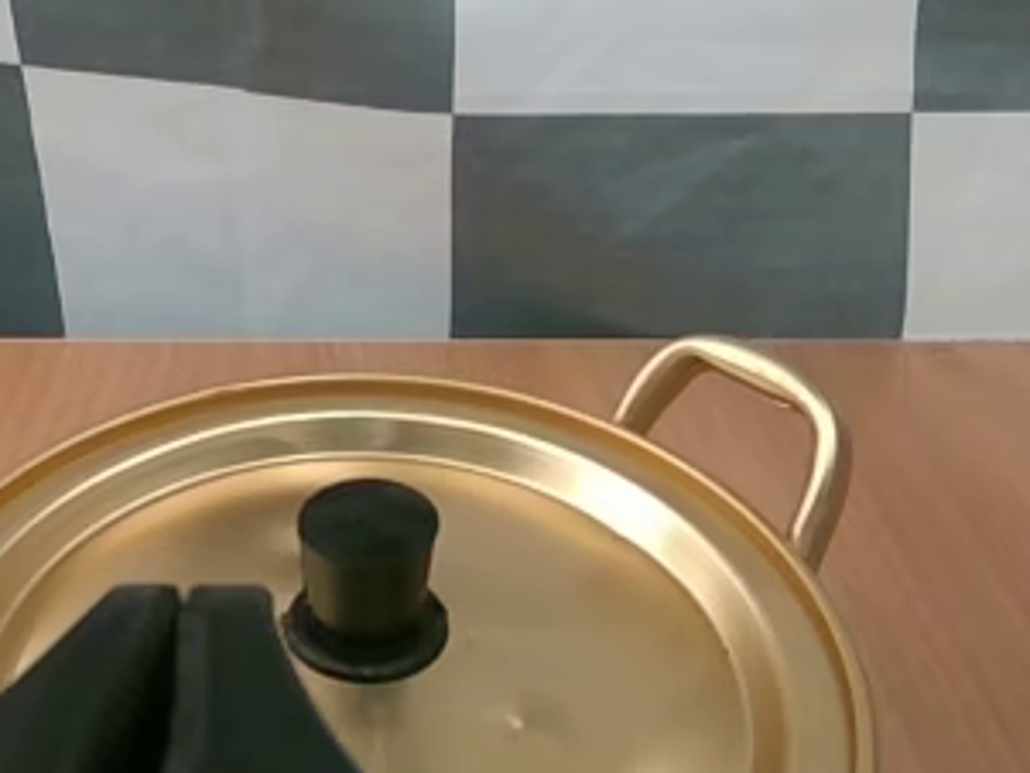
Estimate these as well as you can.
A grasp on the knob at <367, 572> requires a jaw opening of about 2 centimeters.
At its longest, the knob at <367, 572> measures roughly 3 centimeters.
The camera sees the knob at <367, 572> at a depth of 22 centimeters.
